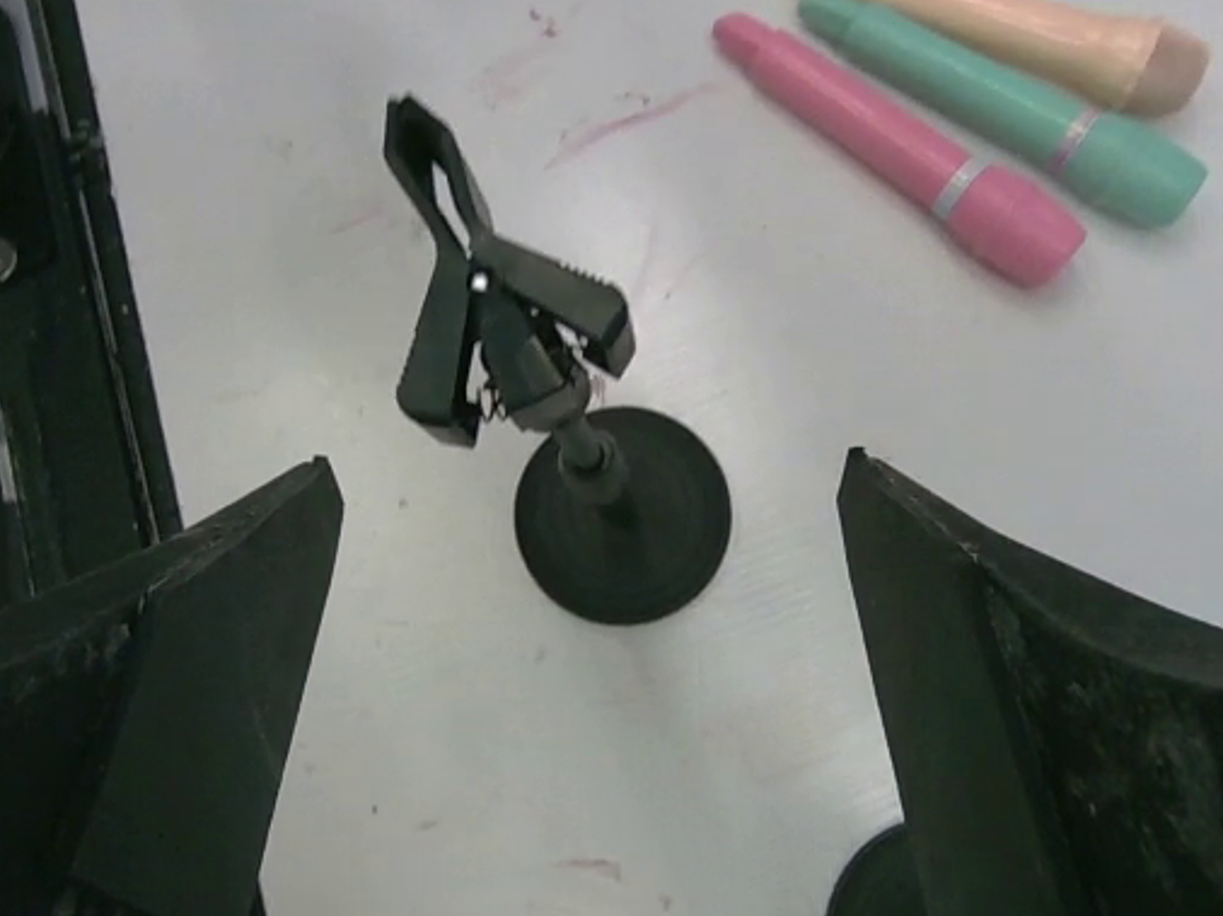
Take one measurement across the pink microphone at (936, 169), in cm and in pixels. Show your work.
True span ≈ 23.0 cm
Opposite edges: (731, 15), (1063, 264)
Span in pixels = √((1063 − 731)² + (264 − 15)²) = 415 px
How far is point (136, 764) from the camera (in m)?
0.09
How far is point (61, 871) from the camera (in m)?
0.08
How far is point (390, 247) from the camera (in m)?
0.55
